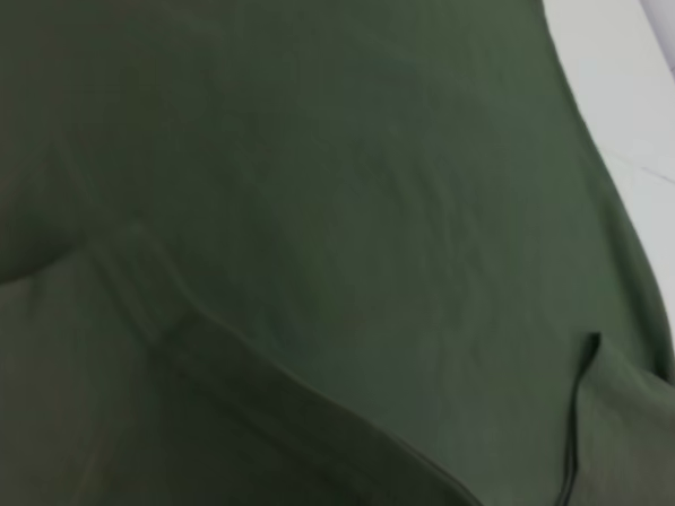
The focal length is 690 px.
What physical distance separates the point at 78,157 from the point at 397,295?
156 mm

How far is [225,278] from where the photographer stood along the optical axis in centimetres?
26.5

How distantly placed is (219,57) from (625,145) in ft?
1.499

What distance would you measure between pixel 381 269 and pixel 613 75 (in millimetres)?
493

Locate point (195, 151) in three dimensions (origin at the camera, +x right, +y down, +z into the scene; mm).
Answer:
(-58, -41, 283)

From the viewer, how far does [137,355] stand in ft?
0.739

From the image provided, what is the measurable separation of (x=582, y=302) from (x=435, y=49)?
0.638 ft

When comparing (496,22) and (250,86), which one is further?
(496,22)

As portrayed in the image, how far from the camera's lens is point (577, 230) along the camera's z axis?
49.2cm

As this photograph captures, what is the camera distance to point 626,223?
541 millimetres

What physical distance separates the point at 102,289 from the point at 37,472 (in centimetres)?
6.0

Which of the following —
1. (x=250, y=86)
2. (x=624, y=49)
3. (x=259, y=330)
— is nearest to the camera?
(x=259, y=330)

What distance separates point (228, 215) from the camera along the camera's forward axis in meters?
0.280

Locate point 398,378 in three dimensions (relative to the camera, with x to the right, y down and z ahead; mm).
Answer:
(27, 56, 304)

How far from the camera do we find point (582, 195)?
52.6cm

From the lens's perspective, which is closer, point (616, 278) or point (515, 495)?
point (515, 495)

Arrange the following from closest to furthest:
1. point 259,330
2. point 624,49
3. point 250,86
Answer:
point 259,330, point 250,86, point 624,49

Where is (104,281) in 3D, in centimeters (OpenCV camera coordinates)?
(-7.7, 1.0, 22.8)

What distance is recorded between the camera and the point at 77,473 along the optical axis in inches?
7.79

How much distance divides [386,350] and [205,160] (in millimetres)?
114

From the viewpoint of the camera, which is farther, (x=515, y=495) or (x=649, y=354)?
(x=649, y=354)

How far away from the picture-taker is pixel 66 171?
239 mm

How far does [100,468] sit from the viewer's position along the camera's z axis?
20.3 cm
